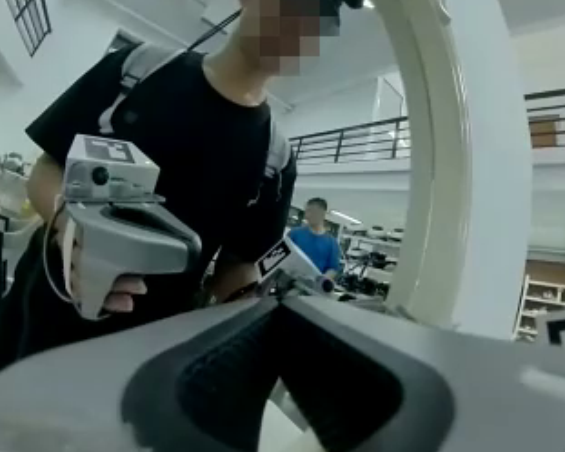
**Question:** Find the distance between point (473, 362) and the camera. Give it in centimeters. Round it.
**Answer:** That's 6 cm.

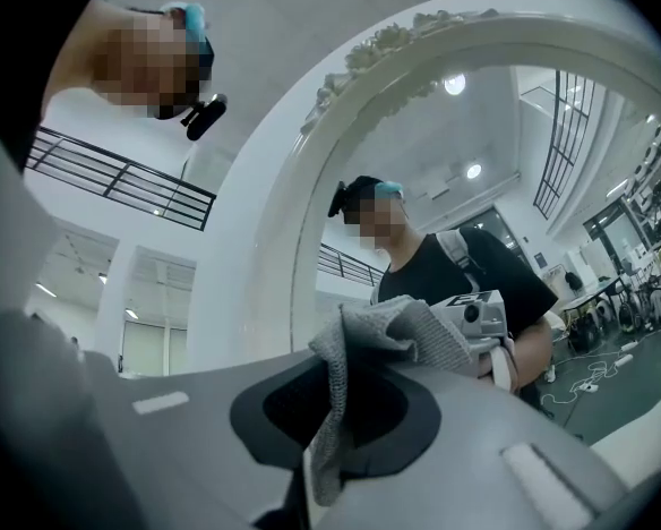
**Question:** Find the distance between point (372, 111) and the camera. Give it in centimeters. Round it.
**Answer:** That's 18 cm.

